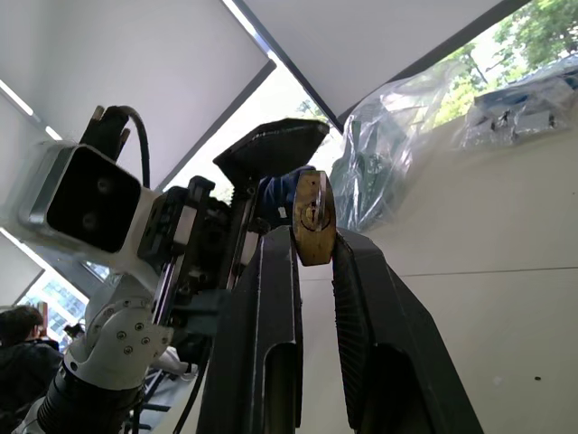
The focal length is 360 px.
Query: What is the distance between the camera and the surface at column 211, row 249?
Result: Roughly 0.180 meters.
Query: How far is the surface at column 137, row 347 from where the picture was taken?
Result: Somewhere near 0.229 meters.
Query: Of the two, the surface at column 355, row 66 and the surface at column 421, row 119, which is closest to the camera?
Result: It looks like the surface at column 421, row 119 is nearer.
Query: Relative to the camera, is the surface at column 313, row 263 farther off than the surface at column 377, row 209?
Result: no
Query: For this image, is the surface at column 228, row 149 less than 0.07 meters away from the camera?
Result: no
